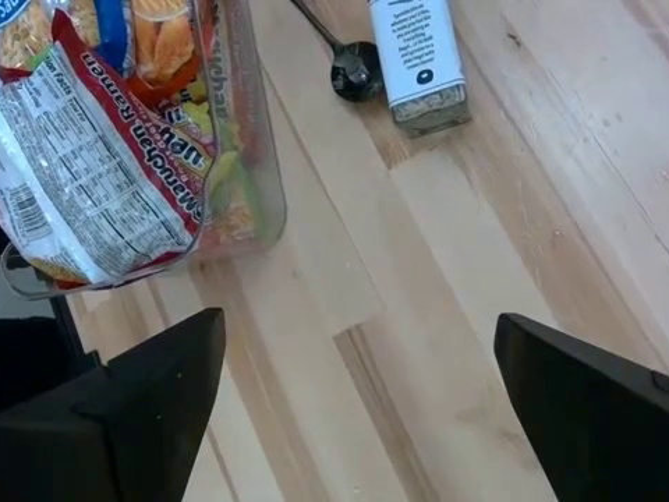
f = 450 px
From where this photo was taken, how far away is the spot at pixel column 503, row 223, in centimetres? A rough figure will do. The depth is 27 cm.
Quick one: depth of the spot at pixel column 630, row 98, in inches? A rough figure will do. Close to 10 in.
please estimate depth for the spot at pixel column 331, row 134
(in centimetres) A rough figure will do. 32 cm.
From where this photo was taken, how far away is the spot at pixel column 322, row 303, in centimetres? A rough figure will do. About 32 cm.
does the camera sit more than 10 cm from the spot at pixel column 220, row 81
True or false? True.
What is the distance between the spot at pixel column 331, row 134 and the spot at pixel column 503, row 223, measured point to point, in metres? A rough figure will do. Close to 0.13 m.
